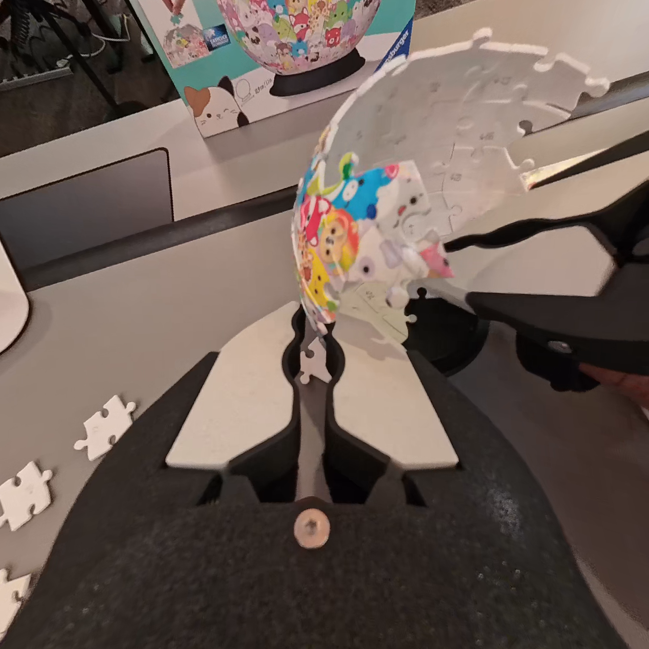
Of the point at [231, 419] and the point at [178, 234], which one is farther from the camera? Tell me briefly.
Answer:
The point at [178, 234] is the farther one.
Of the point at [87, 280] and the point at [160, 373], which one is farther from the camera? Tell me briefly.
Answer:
The point at [87, 280] is the farther one.
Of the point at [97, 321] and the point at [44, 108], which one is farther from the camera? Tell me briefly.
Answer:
The point at [44, 108] is the farther one.
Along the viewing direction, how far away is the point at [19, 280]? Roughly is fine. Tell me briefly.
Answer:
Roughly 0.23 m.
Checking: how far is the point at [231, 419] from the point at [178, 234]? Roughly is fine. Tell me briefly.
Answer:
About 0.20 m, straight-line.
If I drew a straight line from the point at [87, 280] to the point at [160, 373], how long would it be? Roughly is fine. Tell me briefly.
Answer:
About 0.11 m.
